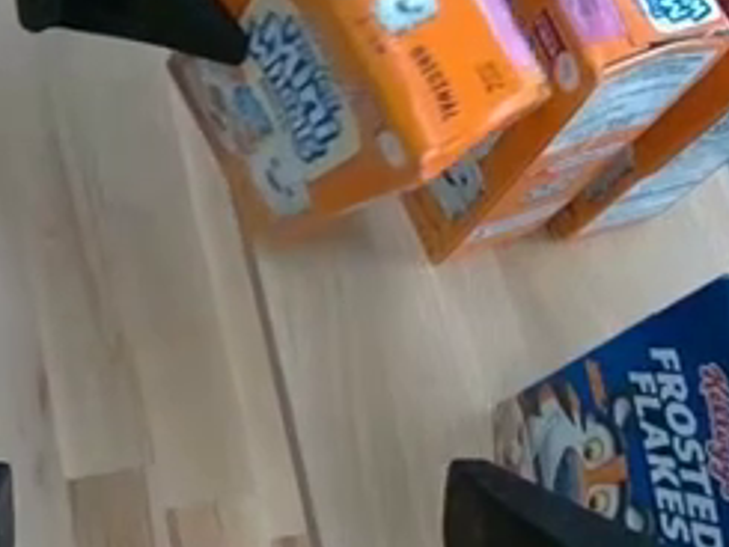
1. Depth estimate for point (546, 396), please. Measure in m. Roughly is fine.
0.31 metres
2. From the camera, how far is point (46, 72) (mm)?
514 millimetres
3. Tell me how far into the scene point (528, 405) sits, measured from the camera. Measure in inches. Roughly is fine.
13 inches
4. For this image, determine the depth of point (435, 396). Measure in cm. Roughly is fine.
34 centimetres
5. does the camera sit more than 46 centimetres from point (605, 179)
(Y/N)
N
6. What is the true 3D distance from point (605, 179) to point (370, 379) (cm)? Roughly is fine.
10 centimetres
